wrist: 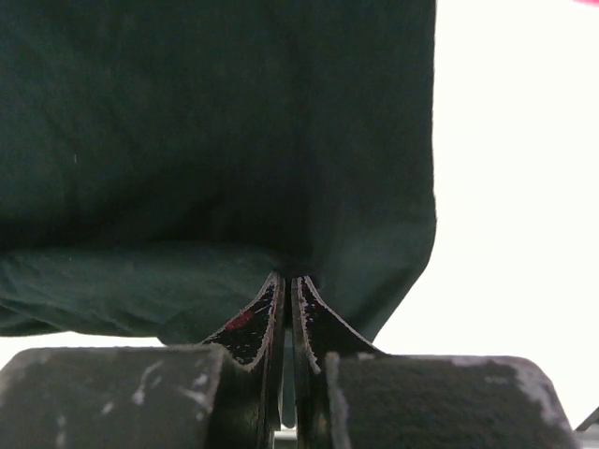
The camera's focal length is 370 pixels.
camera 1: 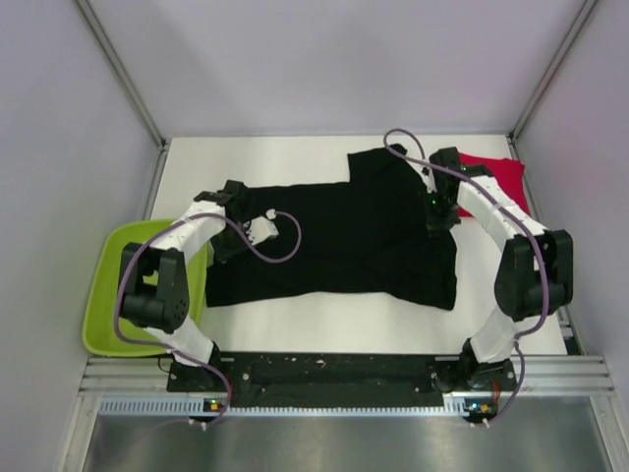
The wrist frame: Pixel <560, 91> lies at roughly 7.2 inches from the camera.
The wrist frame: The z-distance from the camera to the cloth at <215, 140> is 7.5 inches.
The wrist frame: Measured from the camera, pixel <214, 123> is 7.3 inches away.
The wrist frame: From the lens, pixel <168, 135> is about 7.4 inches away.
